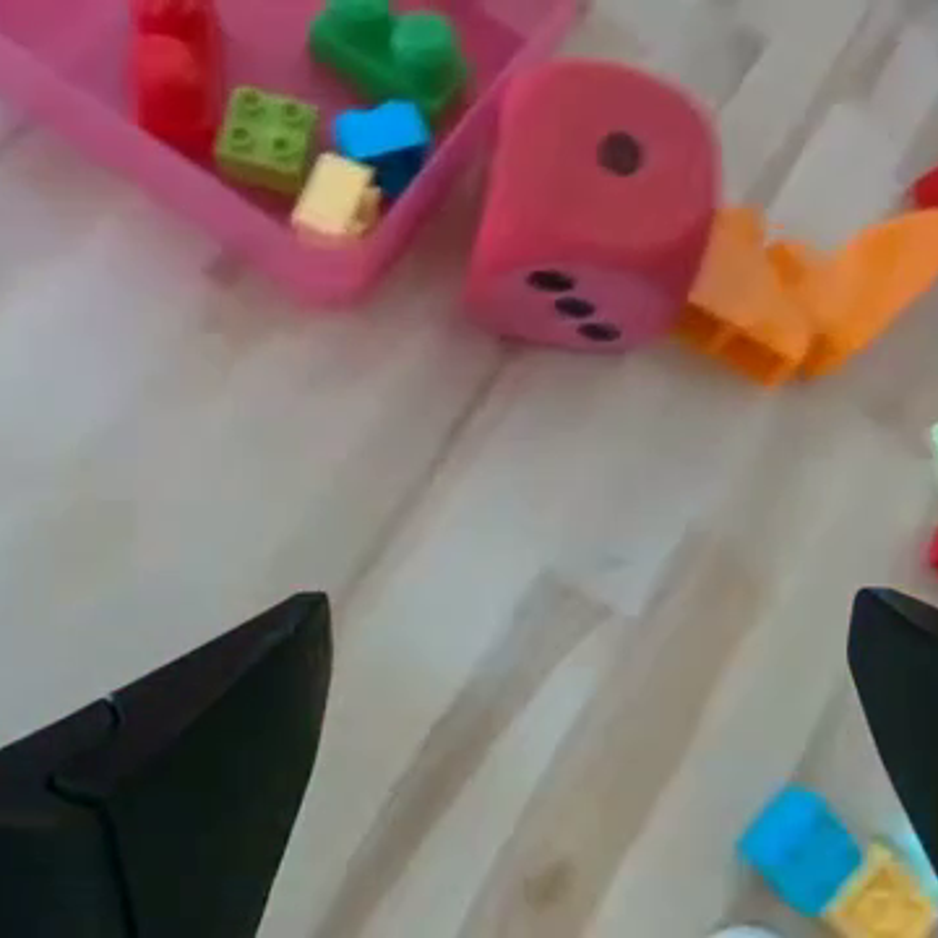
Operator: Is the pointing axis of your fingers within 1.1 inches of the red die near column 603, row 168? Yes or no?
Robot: No
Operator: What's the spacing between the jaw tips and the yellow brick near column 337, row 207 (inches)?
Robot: 9.9
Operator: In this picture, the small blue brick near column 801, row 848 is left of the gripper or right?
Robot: right
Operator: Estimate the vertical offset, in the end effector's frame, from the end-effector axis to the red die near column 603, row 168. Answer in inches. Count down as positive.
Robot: -2.2
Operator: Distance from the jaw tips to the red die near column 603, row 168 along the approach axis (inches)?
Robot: 8.3
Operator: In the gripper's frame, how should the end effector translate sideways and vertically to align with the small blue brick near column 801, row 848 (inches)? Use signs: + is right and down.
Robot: 3.6, 6.9
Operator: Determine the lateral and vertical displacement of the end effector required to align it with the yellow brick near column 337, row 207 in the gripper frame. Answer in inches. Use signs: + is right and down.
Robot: -3.1, -1.7
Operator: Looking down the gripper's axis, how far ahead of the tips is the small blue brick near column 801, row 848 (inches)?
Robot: 5.7
